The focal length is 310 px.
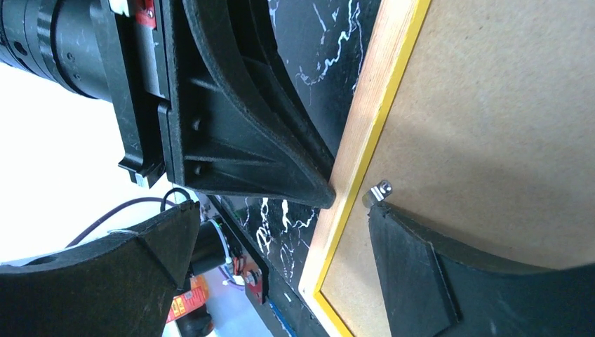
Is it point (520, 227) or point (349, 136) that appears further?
point (349, 136)

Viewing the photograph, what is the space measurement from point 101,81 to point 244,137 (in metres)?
0.066

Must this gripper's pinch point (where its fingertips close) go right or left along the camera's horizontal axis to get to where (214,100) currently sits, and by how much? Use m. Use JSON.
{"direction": "left", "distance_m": 0.029}

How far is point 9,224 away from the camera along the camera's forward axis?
519 mm

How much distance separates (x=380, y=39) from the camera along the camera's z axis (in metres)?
0.114

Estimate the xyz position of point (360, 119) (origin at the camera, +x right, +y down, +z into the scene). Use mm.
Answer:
(27, -23, 134)

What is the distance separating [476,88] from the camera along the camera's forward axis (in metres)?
0.100

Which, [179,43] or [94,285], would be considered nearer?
[94,285]

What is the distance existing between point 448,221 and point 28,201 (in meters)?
0.662

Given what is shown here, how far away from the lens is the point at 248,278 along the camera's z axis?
0.368 m

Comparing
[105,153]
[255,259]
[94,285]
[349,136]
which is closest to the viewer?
[94,285]

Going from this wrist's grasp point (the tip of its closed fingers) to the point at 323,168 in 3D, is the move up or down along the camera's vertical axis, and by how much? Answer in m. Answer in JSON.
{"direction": "up", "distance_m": 0.020}

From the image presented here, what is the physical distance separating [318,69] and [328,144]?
45 mm

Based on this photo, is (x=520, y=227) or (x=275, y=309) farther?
(x=275, y=309)

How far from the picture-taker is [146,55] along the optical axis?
0.373 feet

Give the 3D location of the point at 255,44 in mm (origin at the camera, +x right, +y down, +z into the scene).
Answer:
(-19, -57, 137)

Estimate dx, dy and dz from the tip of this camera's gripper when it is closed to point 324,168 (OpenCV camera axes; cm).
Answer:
(2.2, -1.9, 1.7)

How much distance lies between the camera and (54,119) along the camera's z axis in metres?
0.487

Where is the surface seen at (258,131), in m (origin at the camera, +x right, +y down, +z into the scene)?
(-0.017, -0.017, 0.131)

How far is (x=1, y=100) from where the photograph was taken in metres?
0.438

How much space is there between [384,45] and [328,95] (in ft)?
0.213

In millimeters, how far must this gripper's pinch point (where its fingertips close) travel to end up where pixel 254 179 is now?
24

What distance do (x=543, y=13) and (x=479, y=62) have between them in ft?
0.063

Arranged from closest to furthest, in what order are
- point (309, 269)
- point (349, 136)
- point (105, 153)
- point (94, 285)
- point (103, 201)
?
point (94, 285), point (349, 136), point (309, 269), point (105, 153), point (103, 201)

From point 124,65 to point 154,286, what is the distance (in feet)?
0.261

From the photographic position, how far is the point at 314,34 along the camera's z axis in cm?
17.1

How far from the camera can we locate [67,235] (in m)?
0.588
